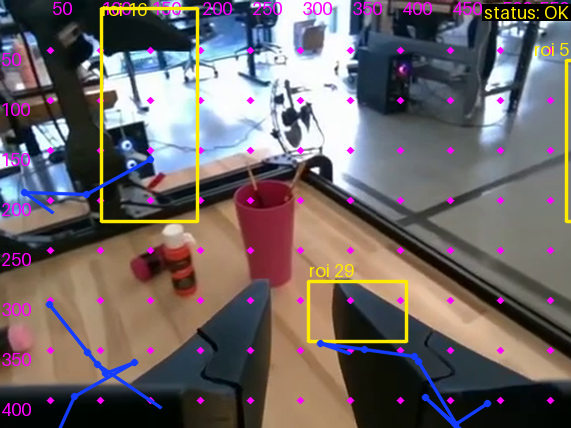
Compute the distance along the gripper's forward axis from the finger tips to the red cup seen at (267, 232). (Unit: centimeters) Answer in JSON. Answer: {"answer_cm": 39.3}
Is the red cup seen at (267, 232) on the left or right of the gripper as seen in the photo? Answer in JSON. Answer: {"answer": "left"}
